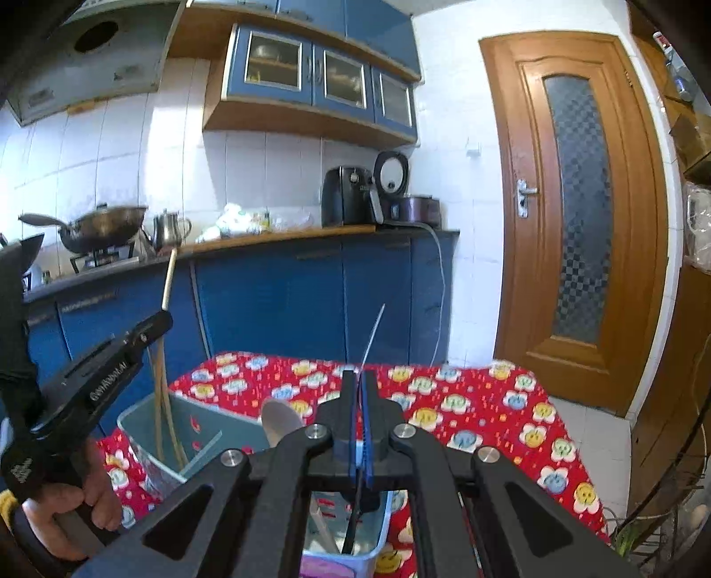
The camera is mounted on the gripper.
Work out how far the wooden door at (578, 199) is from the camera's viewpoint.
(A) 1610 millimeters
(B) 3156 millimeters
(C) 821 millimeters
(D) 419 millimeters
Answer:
C
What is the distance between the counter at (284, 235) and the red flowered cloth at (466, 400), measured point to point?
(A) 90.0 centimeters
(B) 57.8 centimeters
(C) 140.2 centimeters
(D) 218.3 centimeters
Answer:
B
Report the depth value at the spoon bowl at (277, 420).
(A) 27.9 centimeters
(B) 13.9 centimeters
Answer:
B
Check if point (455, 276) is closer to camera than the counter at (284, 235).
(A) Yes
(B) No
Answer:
B
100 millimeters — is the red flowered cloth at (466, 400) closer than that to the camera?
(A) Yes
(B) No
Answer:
B
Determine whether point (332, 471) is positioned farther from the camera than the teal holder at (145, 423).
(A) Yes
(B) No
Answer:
B
